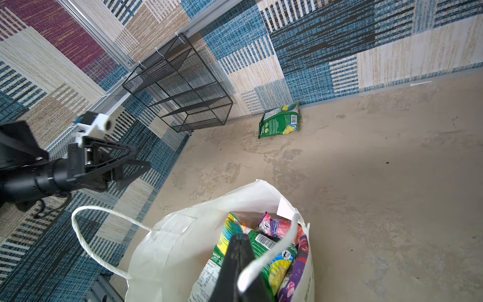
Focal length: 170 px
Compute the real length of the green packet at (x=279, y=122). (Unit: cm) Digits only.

14.6

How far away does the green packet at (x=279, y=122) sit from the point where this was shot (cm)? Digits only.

59.0

